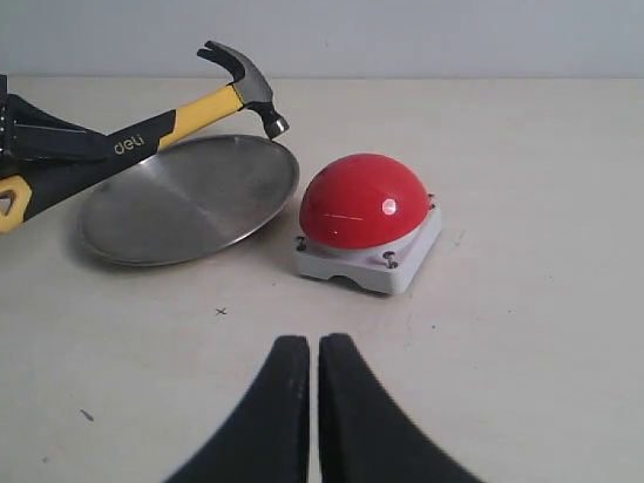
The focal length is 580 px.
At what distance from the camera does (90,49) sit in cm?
86.2

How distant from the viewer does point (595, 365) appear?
1.077 ft

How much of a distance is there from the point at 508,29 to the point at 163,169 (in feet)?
1.254

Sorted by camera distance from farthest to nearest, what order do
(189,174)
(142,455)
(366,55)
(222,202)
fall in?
(366,55) > (189,174) > (222,202) > (142,455)

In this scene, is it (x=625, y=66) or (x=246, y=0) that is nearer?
(x=625, y=66)

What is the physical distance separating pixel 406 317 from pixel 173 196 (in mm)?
281

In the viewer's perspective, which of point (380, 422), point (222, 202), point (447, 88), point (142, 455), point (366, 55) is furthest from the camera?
point (366, 55)

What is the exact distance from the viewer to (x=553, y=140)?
514 mm

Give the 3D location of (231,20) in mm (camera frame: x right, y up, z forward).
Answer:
(-116, 283, 730)

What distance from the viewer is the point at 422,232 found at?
0.404 metres

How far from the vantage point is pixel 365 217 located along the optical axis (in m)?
0.380

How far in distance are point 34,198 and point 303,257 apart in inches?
7.20

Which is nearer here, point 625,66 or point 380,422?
point 380,422

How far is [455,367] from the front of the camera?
1.125ft

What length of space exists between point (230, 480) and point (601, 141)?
50.9 cm

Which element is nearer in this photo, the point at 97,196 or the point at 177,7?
the point at 97,196

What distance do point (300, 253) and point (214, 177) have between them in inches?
7.61

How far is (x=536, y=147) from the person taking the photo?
0.510 meters

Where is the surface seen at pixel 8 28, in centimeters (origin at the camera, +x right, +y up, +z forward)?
(-50.5, 34.4, 91.5)

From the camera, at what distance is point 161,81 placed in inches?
32.32

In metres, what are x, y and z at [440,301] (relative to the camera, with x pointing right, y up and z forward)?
(0.078, -0.040, 0.386)

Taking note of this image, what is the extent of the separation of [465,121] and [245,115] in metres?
0.261

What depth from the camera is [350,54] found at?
2.254 ft
